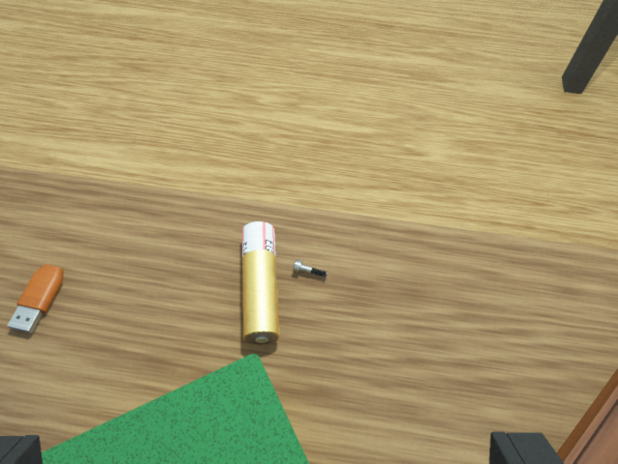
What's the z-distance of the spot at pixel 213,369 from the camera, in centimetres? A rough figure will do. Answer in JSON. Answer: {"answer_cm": 27}
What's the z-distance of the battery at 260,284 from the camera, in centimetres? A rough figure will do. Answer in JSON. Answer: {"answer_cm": 28}
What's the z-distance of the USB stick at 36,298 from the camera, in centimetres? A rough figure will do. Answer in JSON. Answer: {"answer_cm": 28}
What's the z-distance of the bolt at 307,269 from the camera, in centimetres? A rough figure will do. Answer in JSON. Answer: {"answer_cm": 30}
